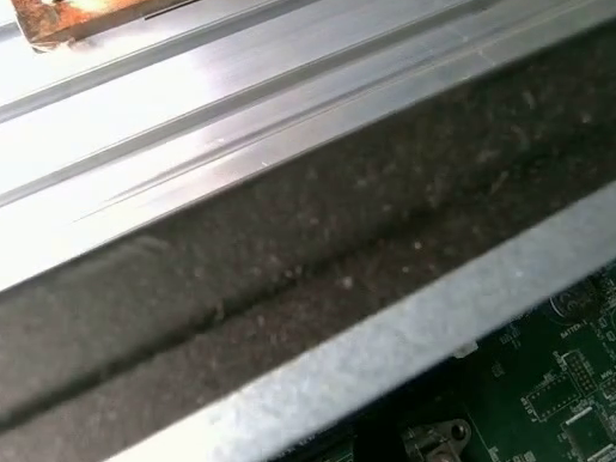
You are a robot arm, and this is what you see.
Q1. What distance is point (217, 73) from the camera at?
A1. 22.2cm.

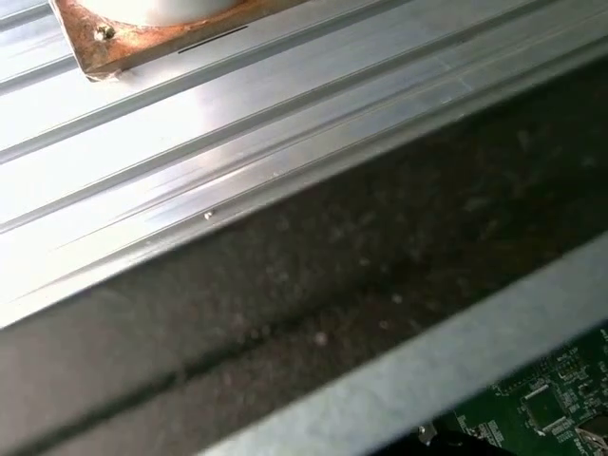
Q2. What distance is point (188, 106) from the camera at?
A2. 21.0cm.

